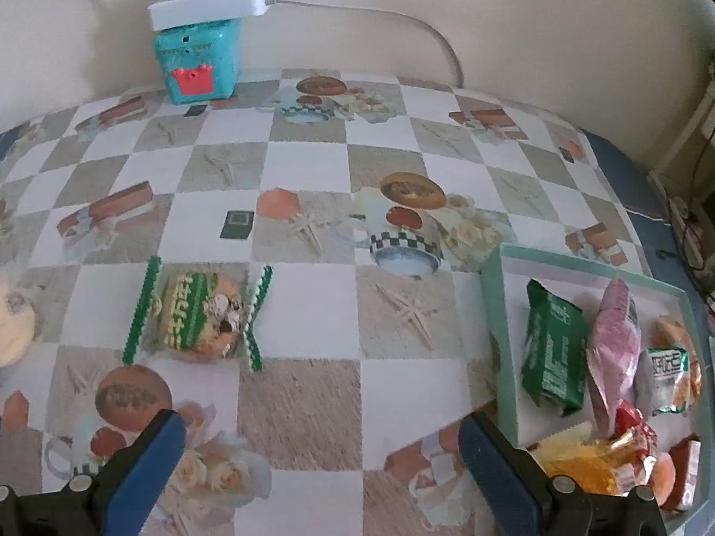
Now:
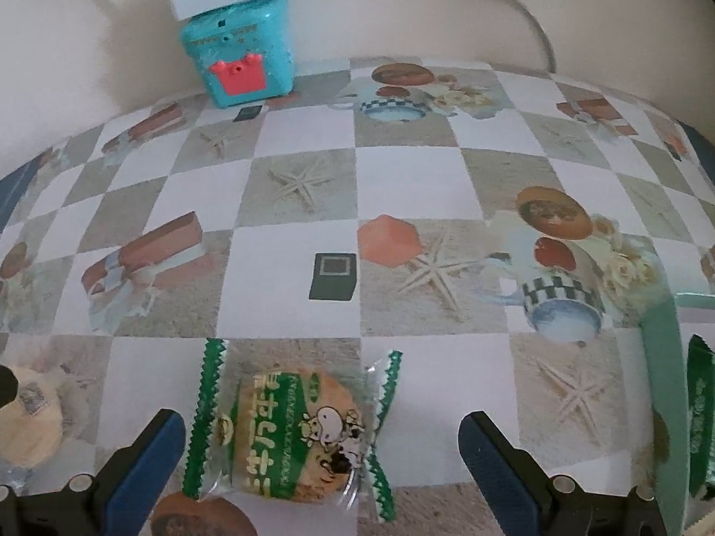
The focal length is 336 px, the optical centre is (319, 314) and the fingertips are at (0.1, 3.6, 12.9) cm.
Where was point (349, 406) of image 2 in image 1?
[234, 292]
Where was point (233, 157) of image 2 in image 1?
[180, 143]
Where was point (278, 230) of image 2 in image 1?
[205, 195]
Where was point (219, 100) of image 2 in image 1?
[175, 98]
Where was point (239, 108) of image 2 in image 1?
[189, 105]
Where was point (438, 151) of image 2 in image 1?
[329, 146]
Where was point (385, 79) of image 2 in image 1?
[305, 89]
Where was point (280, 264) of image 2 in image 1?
[203, 216]
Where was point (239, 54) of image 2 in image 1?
[195, 64]
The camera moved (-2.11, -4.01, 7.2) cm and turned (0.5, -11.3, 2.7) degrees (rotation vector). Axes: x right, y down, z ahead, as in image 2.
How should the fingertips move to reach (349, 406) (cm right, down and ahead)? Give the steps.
Same point in image 1: (234, 292)
Lens distortion: small
Corrected for the turn = (234, 292) rotated by (-0.5, 11.3, -2.7) degrees = (301, 298)
Disparity in y = 298 - 406 = -108 px
Pixels from centre = 298 - 314 = -16 px
Depth = (focal length × move down - pixels from centre × move ahead) / disparity = (336 × (-4.01) - (-16) × 7.2) / (-108) = (-1347.36 - (-115.2)) / (-108) = -1232.16 / (-108) = 11.4 cm
Right of the camera = (x - centre x) × depth / focal length = (349 - 319) × 11.4 / 336 = 1.0 cm
Down from the camera = (y - centre y) × depth / focal length = (406 - 314) × 11.4 / 336 = 3.1 cm
From the fingertips = (right, down, depth) - fingertips = (1.0, 3.1, 11.4) - (0.1, 3.6, 12.9) = (0.9, -0.5, -1.5) cm
If I closed now, would that point be between the fingertips? yes
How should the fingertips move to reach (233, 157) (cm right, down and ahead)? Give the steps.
Same point in image 1: (180, 143)
Lens distortion: too large to triangulate
Depth by eye ≈ 20.6 cm
Right of the camera ≈ -5.8 cm
Down from the camera ≈ -10.8 cm
From the fingertips = (right, down, depth) - fingertips = (-5.8, -10.8, 20.6) - (0.1, 3.6, 12.9) = (-5.9, -14.4, 7.7) cm
If I closed now, would that point be between the fingertips? no
